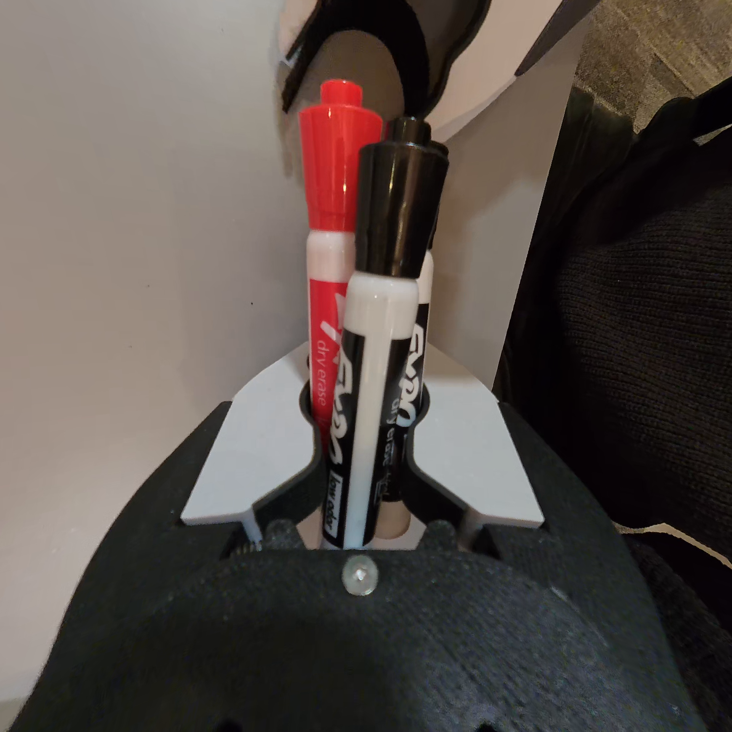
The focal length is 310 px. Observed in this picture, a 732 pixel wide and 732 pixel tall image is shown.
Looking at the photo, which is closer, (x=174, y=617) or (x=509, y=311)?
(x=174, y=617)

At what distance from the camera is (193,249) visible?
0.448ft

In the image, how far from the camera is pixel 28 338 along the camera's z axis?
0.12 m

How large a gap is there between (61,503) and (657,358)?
362 mm

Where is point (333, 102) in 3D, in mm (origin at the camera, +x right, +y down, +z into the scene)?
(-7, -56, 65)

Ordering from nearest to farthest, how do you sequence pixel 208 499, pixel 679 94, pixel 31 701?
1. pixel 31 701
2. pixel 208 499
3. pixel 679 94

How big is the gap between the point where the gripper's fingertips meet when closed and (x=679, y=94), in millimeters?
2059

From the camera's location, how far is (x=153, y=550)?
0.06 meters

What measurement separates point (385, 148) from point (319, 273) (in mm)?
31

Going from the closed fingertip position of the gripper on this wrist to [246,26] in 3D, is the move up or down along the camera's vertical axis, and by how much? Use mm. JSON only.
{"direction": "up", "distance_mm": 132}

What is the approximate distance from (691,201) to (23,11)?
0.39 m

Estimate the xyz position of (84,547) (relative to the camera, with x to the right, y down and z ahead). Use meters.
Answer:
(-0.131, 0.084, 0.143)

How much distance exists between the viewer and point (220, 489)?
0.07 meters

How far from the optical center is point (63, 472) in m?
0.13

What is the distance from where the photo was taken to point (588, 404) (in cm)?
24.8

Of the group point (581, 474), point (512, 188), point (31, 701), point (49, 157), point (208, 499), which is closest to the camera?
point (31, 701)

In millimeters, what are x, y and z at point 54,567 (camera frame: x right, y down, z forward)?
(-142, 91, 140)

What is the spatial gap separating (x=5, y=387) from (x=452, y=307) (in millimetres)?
216

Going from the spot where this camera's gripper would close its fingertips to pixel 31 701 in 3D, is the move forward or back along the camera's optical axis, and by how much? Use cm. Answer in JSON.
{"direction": "back", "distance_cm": 10.4}

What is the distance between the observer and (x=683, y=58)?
4.085 ft

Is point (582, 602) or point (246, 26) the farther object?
point (246, 26)

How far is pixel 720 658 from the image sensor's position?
0.16 metres

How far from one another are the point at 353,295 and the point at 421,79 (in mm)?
164

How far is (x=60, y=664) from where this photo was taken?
0.144 feet

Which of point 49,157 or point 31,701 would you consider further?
point 49,157

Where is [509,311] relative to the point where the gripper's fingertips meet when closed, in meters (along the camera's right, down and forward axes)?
(0.103, -0.029, 0.071)

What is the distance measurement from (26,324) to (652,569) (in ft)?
1.17
